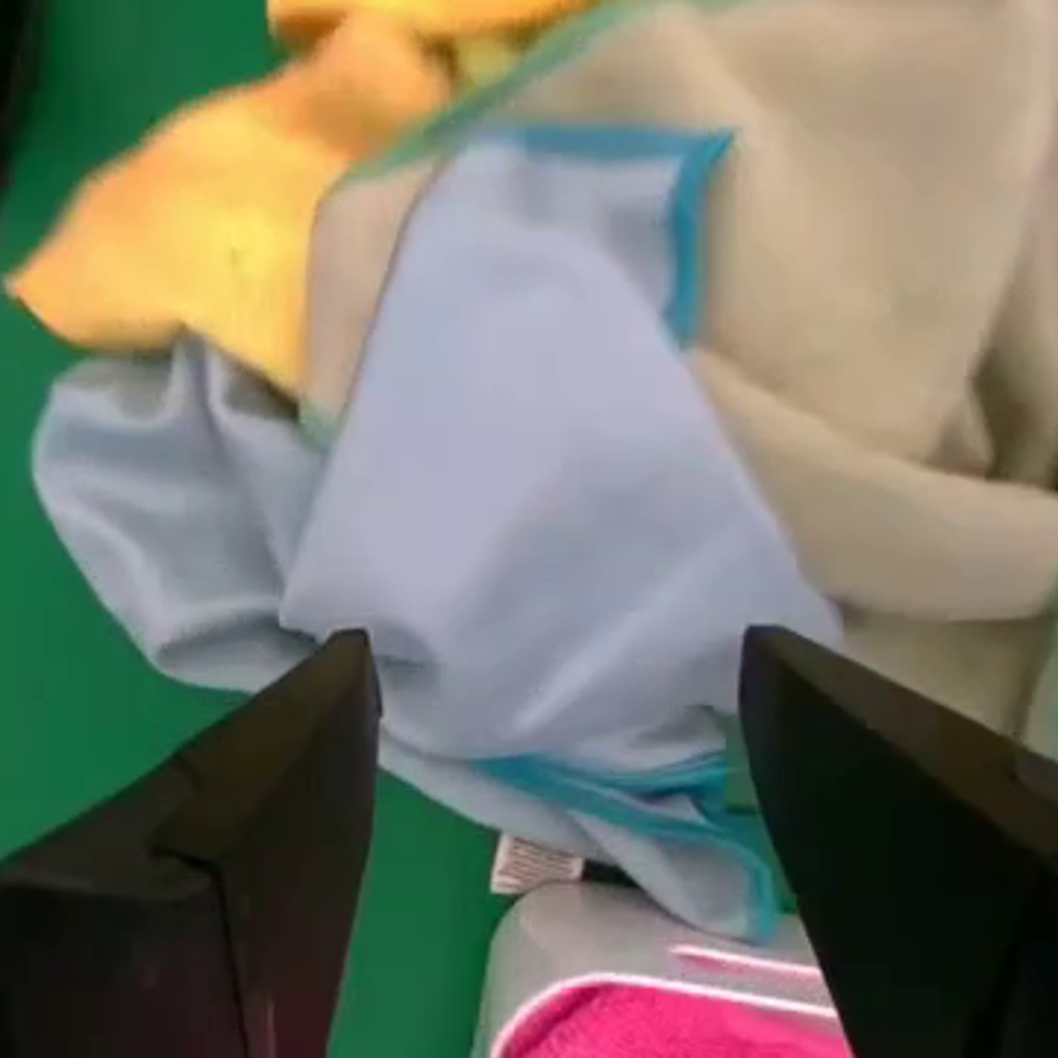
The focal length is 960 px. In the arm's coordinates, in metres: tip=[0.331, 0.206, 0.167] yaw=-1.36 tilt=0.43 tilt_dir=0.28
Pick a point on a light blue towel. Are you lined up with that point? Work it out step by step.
Light blue towel: at (521, 524)
Where the gripper would land: (529, 651)
Gap right in the picture ≈ -0.002 m
Gap up in the picture ≈ 0.026 m
Picture right, in the arm's axes = (cos(yaw), sin(yaw)) = (cos(-1.36), sin(-1.36)) = (0.209, -0.978)
Picture up, in the arm's axes = (-sin(yaw), cos(yaw)) = (0.978, 0.209)
Move = gap right · picture right + gap up · picture up = -0.002 · (0.209, -0.978) + 0.026 · (0.978, 0.209) = (0.025, 0.007) m
New position = tip + move = (0.331, 0.206) + (0.025, 0.007) = (0.356, 0.213) m
Distance to move = √(0.025² + 0.007²) = 0.026 m
Lined up (within 0.02 m)? 0.026 ≥ 0.02, so no
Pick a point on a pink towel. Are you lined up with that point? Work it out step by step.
Pink towel: at (606, 1018)
Where the gripper would land: (529, 651)
Gap right in the picture ≈ 0.021 m
Gap up in the picture ≈ -0.091 m
Picture right, in the arm's axes = (cos(yaw), sin(yaw)) = (cos(-1.36), sin(-1.36)) = (0.209, -0.978)
Picture up, in the arm's axes = (-sin(yaw), cos(yaw)) = (0.978, 0.209)
Move = gap right · picture right + gap up · picture up = 0.021 · (0.209, -0.978) + (-0.091) · (0.978, 0.209) = (-0.085, -0.040) m
New position = tip + move = (0.331, 0.206) + (-0.085, -0.040) = (0.246, 0.166) m
Distance to move = √((-0.085)² + (-0.040)²) = 0.094 m
Lined up (within 0.02 m)? 0.094 ≥ 0.02, so no
